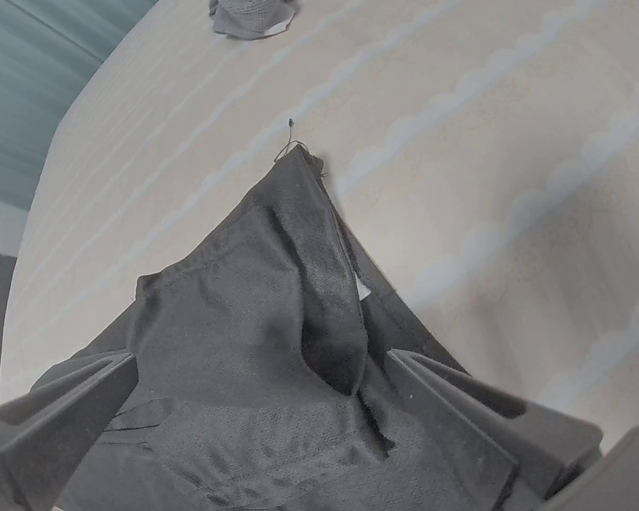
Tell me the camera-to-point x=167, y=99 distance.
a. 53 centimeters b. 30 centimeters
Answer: b.
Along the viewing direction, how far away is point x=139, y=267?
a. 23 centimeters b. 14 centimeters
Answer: a.
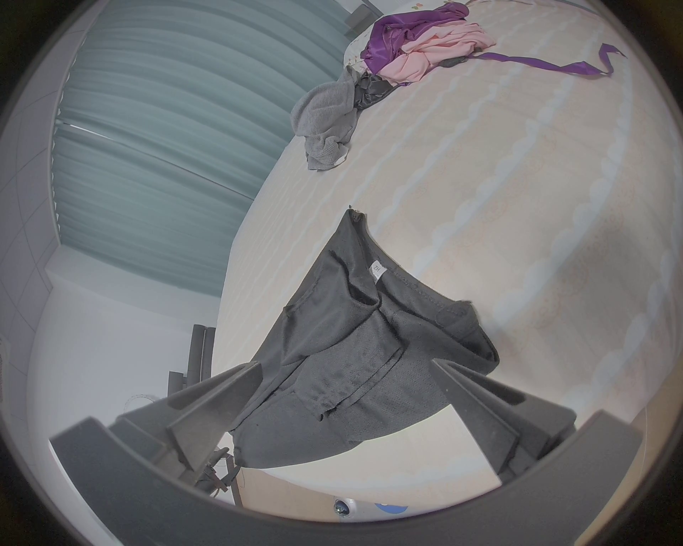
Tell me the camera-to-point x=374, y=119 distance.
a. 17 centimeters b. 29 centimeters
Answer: b.
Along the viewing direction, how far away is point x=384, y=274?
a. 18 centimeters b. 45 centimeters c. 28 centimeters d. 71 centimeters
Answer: a.
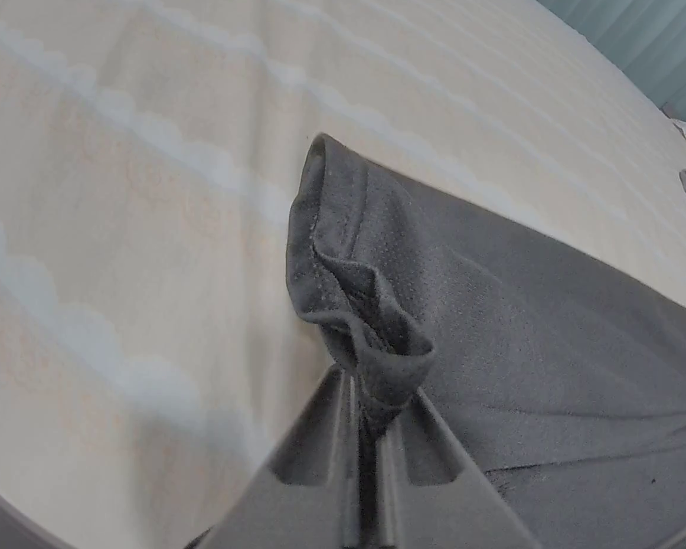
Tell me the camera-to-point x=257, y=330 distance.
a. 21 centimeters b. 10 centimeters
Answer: b.
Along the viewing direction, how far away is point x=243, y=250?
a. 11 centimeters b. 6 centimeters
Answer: a.
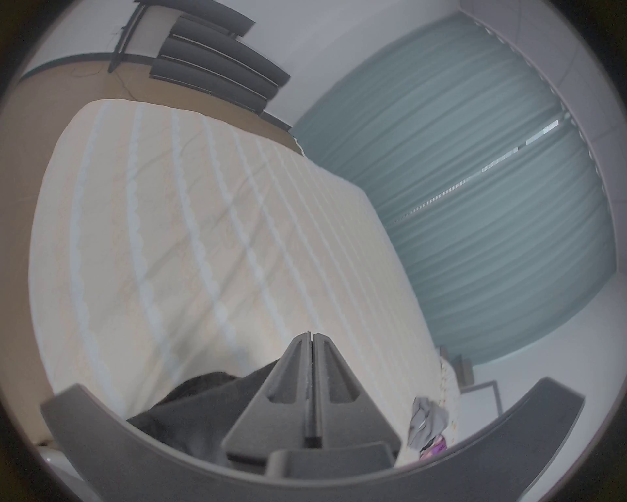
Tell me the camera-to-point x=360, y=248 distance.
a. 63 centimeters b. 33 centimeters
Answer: a.
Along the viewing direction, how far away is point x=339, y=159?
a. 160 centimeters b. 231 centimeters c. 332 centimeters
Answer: a.
